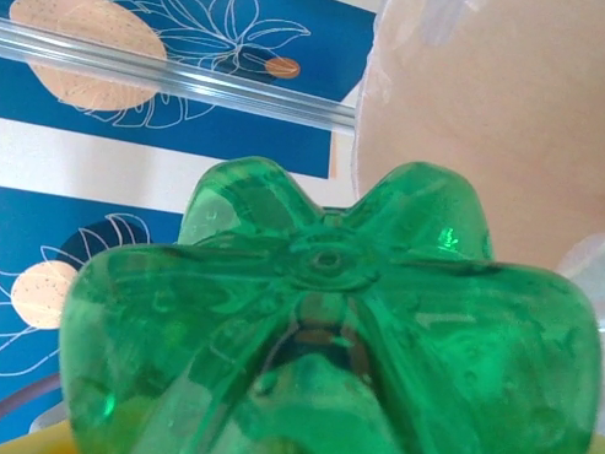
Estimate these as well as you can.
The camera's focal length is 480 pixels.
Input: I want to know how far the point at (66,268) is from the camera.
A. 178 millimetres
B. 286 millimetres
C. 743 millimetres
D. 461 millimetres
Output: C
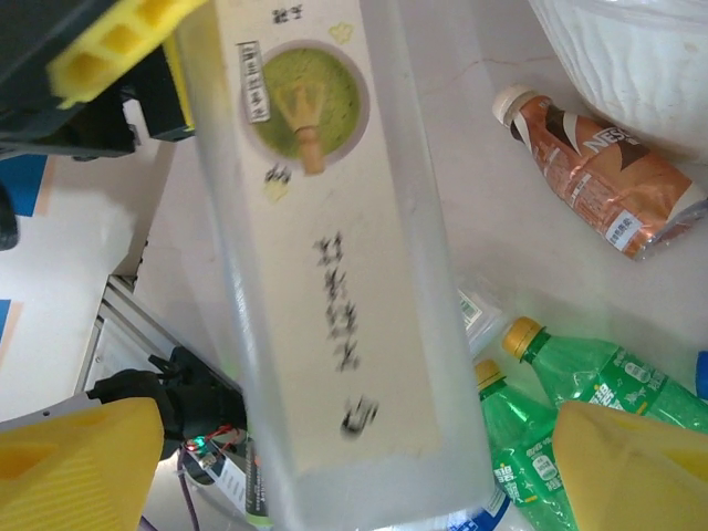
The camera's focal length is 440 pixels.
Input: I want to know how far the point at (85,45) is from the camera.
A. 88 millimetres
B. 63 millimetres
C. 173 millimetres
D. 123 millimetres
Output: A
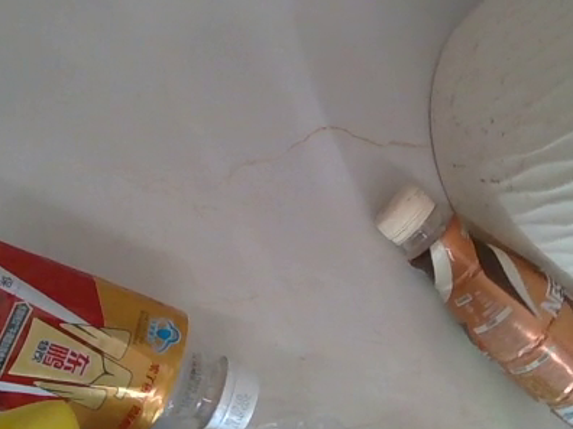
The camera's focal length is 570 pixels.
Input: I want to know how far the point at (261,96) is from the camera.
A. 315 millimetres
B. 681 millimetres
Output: A
